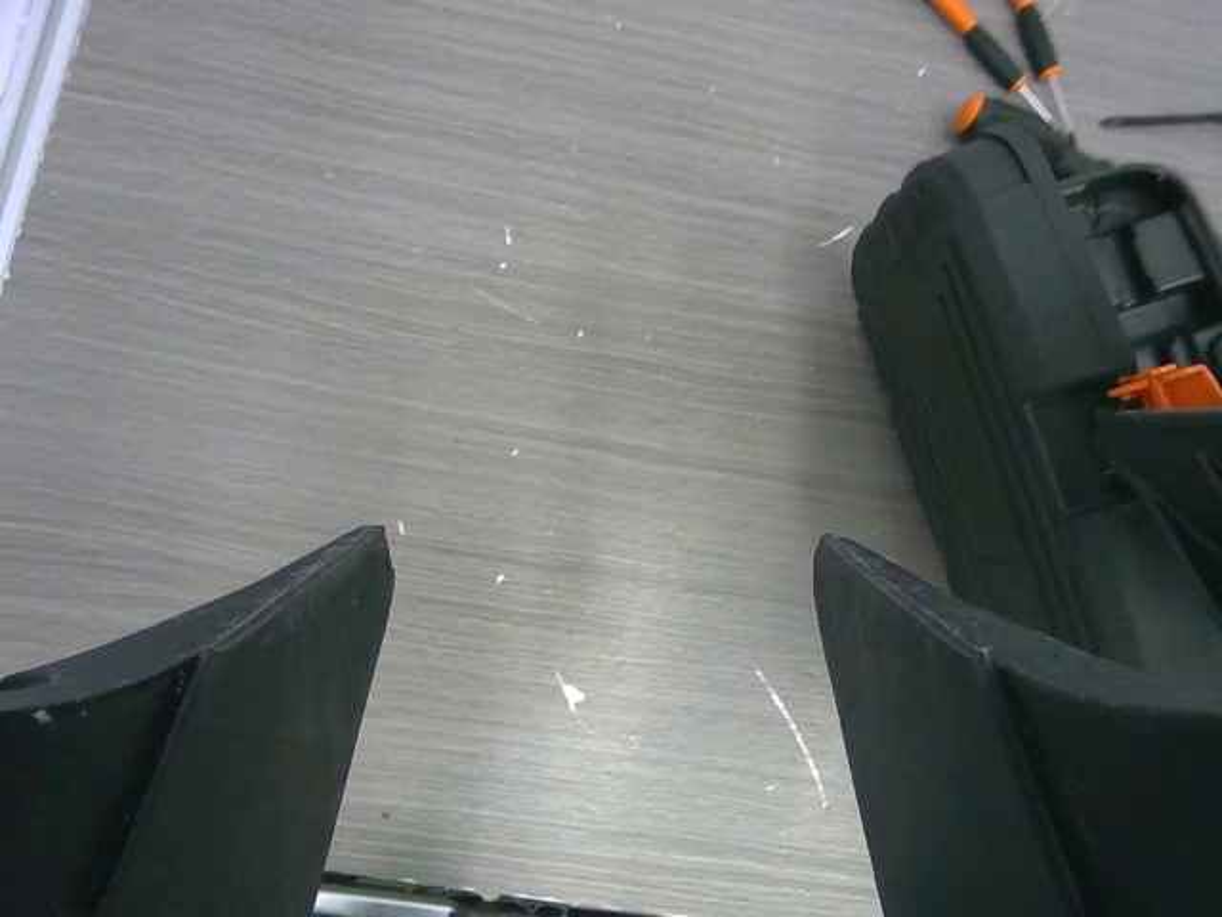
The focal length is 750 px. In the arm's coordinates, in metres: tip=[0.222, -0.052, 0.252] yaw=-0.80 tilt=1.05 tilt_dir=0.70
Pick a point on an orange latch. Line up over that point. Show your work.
Orange latch: pixel (1169, 386)
Spot straight below the gripper: (544, 568)
Offset right in the image: about 0.188 m
Offset up in the image: about 0.056 m
Image right, in the arm's axes = (cos(yaw), sin(yaw)) = (cos(-0.80), sin(-0.80)) = (0.697, -0.717)
Image up, in the arm's axes = (-sin(yaw), cos(yaw)) = (0.717, 0.697)
Move = offset right * image right + offset up * image up = 0.188 * (0.697, -0.717) + 0.056 * (0.717, 0.697) = (0.171, -0.096) m
Target = tip + move = (0.222, -0.052) + (0.171, -0.096) = (0.393, -0.148) m
Length of the move = sqrt(0.171^2 + (-0.096)^2) = 0.196 m
Lined up before the move (within 0.02 m)? 0.196 >= 0.02, so no
